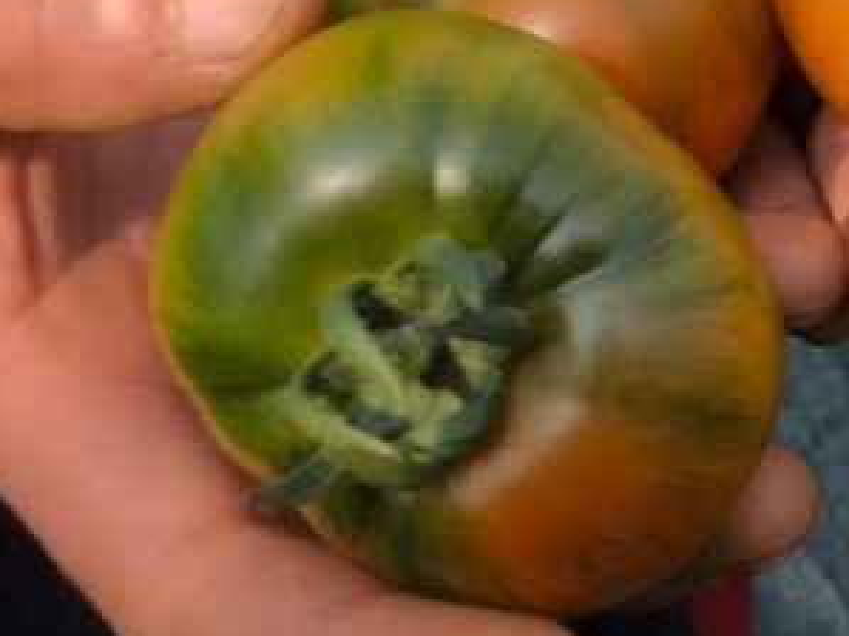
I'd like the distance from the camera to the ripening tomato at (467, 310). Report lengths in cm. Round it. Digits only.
36
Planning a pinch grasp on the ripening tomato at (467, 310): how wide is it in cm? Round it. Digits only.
8
